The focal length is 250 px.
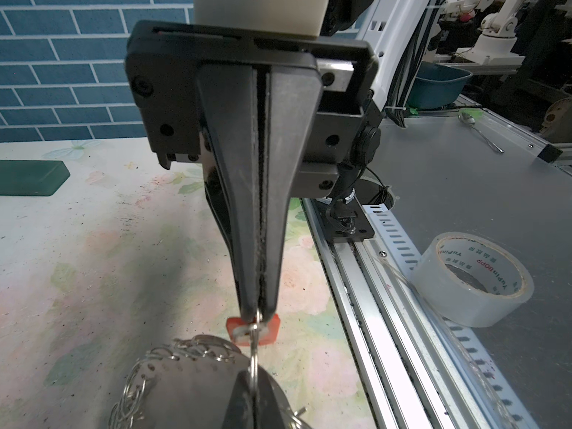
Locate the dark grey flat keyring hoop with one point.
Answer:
(188, 382)

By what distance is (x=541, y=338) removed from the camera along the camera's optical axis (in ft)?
0.981

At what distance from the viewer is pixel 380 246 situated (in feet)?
1.225

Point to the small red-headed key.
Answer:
(269, 332)

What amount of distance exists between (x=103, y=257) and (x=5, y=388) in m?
0.153

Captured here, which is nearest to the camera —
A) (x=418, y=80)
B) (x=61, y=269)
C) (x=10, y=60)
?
(x=61, y=269)

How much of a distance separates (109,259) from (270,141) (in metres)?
0.324

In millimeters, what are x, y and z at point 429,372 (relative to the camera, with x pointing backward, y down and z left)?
(-255, 145, -138)

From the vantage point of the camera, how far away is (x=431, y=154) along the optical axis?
0.589 meters

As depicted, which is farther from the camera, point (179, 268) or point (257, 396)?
point (179, 268)

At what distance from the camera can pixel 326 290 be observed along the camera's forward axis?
0.312 m

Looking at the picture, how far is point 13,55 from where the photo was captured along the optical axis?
0.457 metres

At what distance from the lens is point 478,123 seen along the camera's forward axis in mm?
723

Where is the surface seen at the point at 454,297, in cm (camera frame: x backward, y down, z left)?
(-28.4, 8.3, -17.3)

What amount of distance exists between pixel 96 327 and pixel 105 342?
0.077 ft

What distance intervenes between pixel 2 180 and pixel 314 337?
21.62 inches

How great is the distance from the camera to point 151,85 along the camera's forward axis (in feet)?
0.287

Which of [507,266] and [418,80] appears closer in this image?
[507,266]

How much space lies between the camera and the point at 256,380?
3.17 inches
